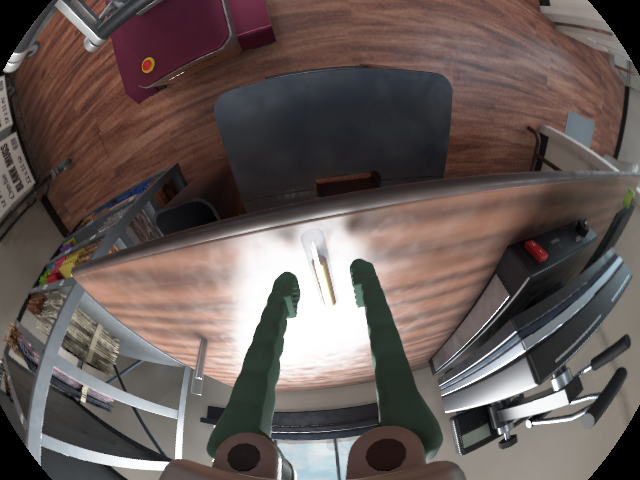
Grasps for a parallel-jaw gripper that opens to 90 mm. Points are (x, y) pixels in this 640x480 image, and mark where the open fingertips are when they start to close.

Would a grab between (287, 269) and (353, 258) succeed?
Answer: Yes

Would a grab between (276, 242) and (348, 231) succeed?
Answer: No

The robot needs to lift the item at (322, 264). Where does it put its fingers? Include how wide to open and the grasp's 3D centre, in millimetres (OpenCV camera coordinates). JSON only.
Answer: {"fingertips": [[307, 281], [342, 275]], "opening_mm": 35, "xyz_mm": [5, 37, 208]}

